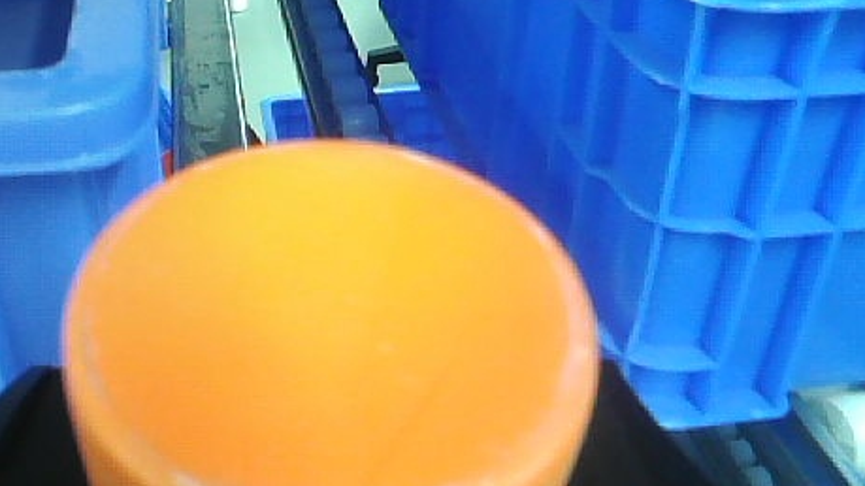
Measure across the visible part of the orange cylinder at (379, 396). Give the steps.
Physical size: about 4.4 cm
Edge pixels: (68, 396), (592, 396)
Size in the image = 592 - 68 = 524 px
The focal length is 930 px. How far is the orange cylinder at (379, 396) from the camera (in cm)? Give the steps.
Distance from the camera = focal length * physical size / size in the image = 930 * 4.4 / 524 = 7.8 cm
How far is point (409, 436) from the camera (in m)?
0.074
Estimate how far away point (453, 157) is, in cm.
48.9
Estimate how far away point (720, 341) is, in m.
0.308
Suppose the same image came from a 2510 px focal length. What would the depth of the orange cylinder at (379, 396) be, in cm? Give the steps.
Distance from the camera = focal length * physical size / size in the image = 2510 * 4.4 / 524 = 21.1 cm
